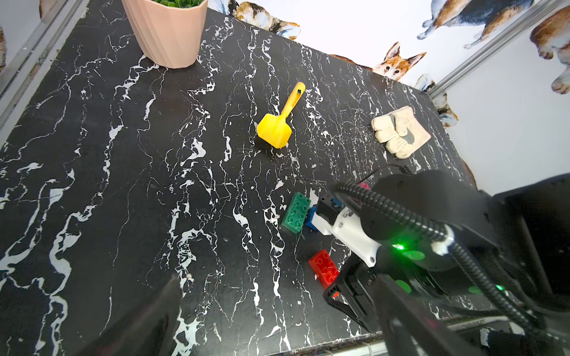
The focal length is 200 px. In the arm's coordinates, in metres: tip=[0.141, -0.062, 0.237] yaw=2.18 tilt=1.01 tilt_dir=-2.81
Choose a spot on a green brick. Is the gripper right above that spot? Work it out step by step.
Green brick: pixel (296, 212)
Going straight down, the gripper lands at: (215, 286)
Error right in the image ≈ 0.120 m
Error up in the image ≈ 0.107 m
Image right, in the arm's axes = (cos(yaw), sin(yaw)) = (cos(2.18), sin(2.18)) = (-0.572, 0.820)
Image up, in the arm's axes = (-sin(yaw), cos(yaw)) = (-0.820, -0.572)
Move = error right × image right + error up × image up = 0.120 × (-0.572, 0.820) + 0.107 × (-0.820, -0.572) = (-0.156, 0.037) m
Goal = tip + move = (0.141, -0.062) + (-0.156, 0.037) = (-0.015, -0.025) m
Length of the move = √((-0.156)² + 0.037²) = 0.160 m
Lined up (within 0.02 m)? 0.160 ≥ 0.02, so no
